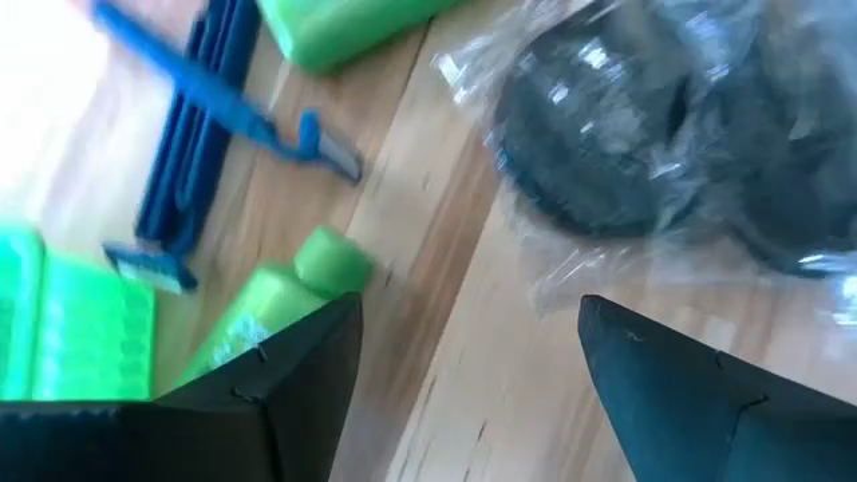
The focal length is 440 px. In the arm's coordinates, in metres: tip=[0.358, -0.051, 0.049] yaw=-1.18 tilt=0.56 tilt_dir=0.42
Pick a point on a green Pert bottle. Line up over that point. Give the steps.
Green Pert bottle: pixel (326, 31)
Going straight down, the gripper lands at: (464, 325)
Error right in the picture ≈ -0.045 m
Error up in the picture ≈ 0.094 m
Picture right, in the arm's axes = (cos(yaw), sin(yaw)) = (cos(-1.18), sin(-1.18)) = (0.381, -0.925)
Picture up, in the arm's axes = (-sin(yaw), cos(yaw)) = (0.925, 0.381)
Move = error right * picture right + error up * picture up = -0.045 * (0.381, -0.925) + 0.094 * (0.925, 0.381) = (0.070, 0.077) m
New position = tip + move = (0.358, -0.051) + (0.070, 0.077) = (0.428, 0.026) m
Length of the move = sqrt(0.070^2 + 0.077^2) = 0.104 m
Lined up to begin with (within 0.02 m)? 0.104 >= 0.02, so no
